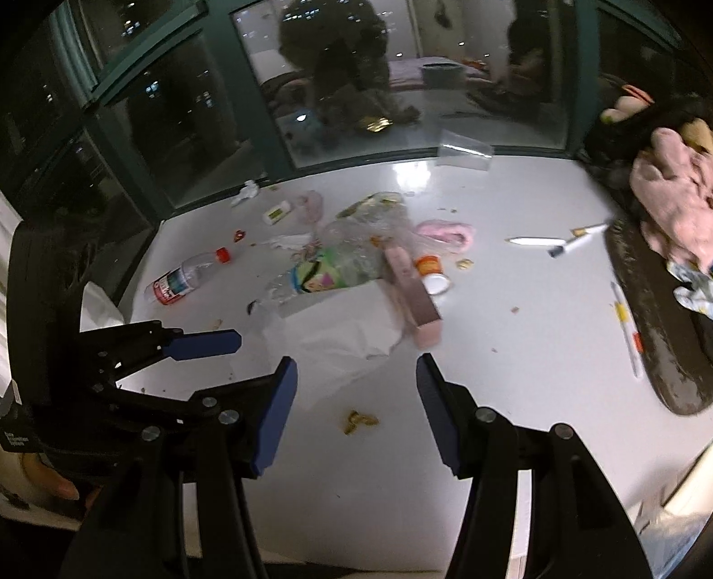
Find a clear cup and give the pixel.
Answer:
(463,150)

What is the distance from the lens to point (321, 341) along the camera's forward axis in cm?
29.5

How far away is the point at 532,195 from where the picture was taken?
48.5 cm

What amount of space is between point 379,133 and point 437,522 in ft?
2.477

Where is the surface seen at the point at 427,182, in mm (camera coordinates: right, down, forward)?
(157, -237, 568)

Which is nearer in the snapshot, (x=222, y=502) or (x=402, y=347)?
(x=222, y=502)

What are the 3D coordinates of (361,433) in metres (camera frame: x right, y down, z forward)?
(0.006, 0.173, 0.304)

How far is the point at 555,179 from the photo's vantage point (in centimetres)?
50.6

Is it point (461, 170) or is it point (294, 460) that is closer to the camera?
point (294, 460)

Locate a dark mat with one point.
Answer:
(653, 322)

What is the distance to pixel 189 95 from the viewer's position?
477 mm

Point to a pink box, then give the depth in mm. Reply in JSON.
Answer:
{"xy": [413, 300], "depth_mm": 329}

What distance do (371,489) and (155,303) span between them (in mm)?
613

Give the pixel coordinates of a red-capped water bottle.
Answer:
(186, 277)

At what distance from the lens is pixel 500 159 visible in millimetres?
583

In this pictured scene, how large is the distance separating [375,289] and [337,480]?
0.792 feet

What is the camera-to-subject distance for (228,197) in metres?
0.746

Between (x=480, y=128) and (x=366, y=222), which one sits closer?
(x=366, y=222)

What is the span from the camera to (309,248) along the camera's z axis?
19.22 inches

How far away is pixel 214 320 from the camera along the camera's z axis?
467mm

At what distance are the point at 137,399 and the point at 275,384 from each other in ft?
0.220

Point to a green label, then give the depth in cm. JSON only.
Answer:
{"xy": [331, 268], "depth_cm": 34.6}
